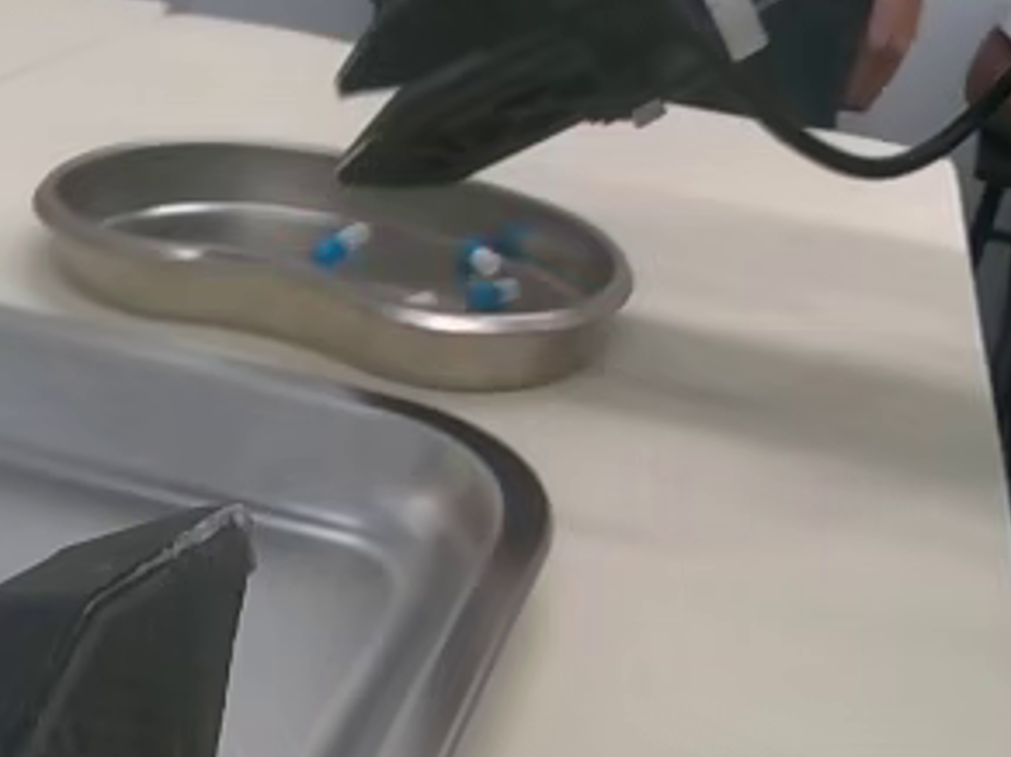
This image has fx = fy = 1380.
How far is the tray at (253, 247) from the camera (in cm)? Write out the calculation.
True size ≈ 16.2 cm
Opposite edges: (37, 207), (611, 315)
Apparent size = √((611 − 37)² + (315 − 207)²) = 584 px
Distance = focal length × true size / apparent size = 1380 × 16.2 / 584 = 38.3 cm
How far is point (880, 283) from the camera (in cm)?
49.2
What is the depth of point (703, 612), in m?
0.296
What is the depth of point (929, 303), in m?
0.483
